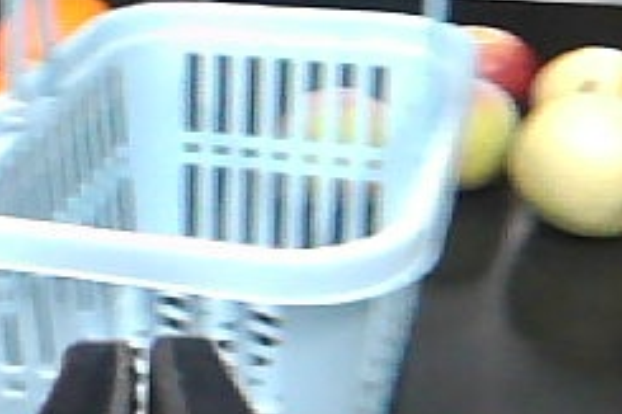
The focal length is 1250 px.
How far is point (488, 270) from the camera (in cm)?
70.4
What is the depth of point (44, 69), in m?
0.584
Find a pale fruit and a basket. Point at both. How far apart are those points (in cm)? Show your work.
Pale fruit: at (590, 168), depth ≈ 70.1 cm
Basket: at (219, 171), depth ≈ 70.5 cm
Offset in the image plane ≈ 20.6 cm
Depth offset = 70.5 - 70.1 = 0.4 cm
Straight-line distance = sqrt(offset in the image plane^2 + depth offset^2) = sqrt(20.6^2 + 0.4^2) = 20.6 cm
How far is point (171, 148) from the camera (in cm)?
69.1
